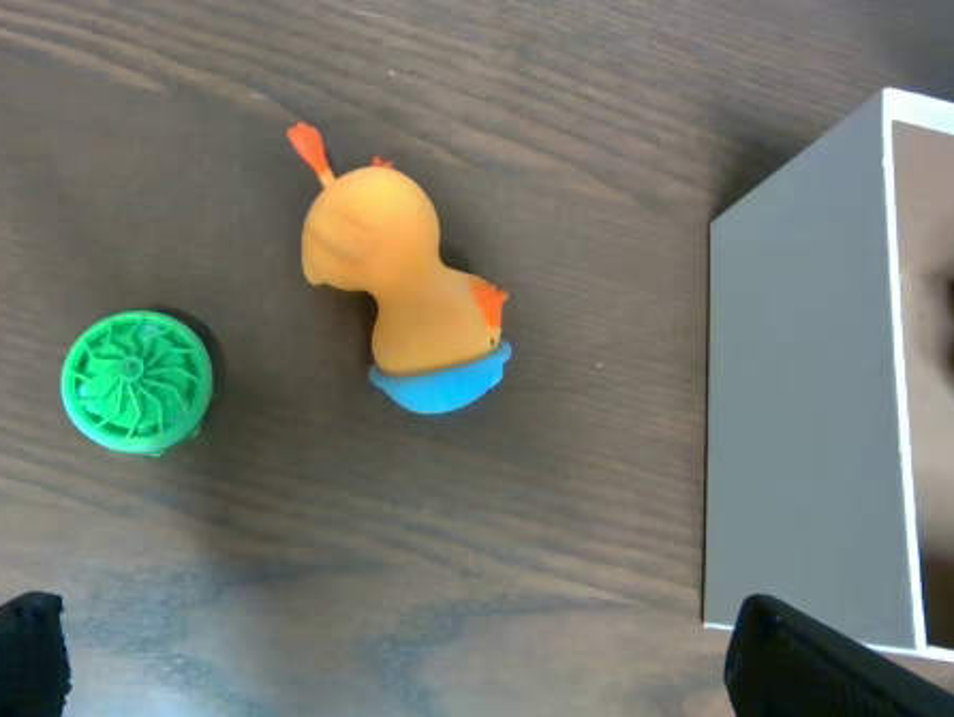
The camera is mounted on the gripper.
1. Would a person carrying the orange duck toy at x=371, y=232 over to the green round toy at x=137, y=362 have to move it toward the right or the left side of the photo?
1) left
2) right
1
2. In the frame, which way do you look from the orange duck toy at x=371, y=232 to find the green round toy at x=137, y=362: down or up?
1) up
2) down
2
